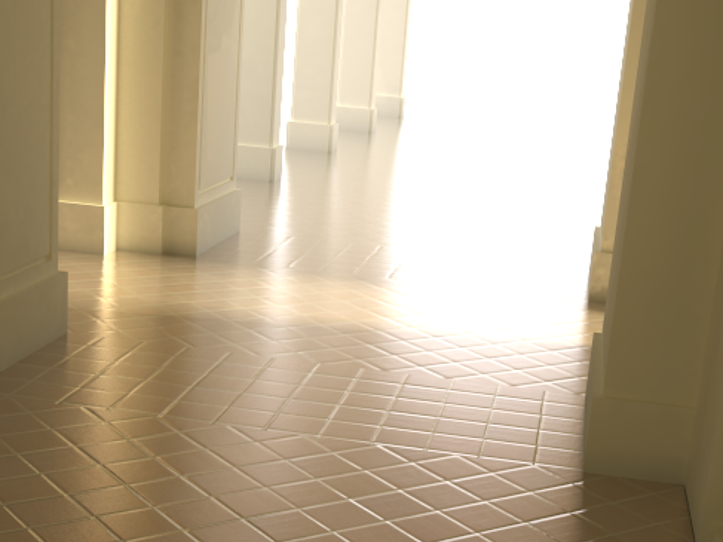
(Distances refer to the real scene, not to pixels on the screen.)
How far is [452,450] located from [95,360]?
8.29 feet

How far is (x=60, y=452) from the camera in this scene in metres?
6.56

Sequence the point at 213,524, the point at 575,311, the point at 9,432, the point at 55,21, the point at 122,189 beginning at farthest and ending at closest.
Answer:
the point at 122,189
the point at 575,311
the point at 55,21
the point at 9,432
the point at 213,524

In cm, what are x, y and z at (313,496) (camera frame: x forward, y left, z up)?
(622, 23, -109)

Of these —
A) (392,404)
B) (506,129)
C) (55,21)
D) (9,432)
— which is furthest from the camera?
(506,129)

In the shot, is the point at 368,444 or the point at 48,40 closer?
the point at 368,444

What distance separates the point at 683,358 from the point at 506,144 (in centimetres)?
1770

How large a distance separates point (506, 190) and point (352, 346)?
30.1ft

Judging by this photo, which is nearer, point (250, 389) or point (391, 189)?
point (250, 389)

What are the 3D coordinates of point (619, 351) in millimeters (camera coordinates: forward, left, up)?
(6764, -1348, -422)

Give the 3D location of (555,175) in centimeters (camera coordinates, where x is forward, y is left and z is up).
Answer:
(2000, -296, 142)

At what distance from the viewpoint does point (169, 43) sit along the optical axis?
453 inches

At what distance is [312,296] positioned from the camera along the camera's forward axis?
10537 mm

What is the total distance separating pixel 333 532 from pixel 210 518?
566 millimetres

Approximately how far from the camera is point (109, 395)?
7.54 m

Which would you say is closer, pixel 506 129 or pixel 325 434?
pixel 325 434

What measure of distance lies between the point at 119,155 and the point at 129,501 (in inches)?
242

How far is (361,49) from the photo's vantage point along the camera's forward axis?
949 inches

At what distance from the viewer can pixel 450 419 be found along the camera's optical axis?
7.60m

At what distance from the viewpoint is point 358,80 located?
24227 millimetres

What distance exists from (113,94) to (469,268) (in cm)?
357

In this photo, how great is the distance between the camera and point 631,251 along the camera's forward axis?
6663 millimetres

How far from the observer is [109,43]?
11.3 m
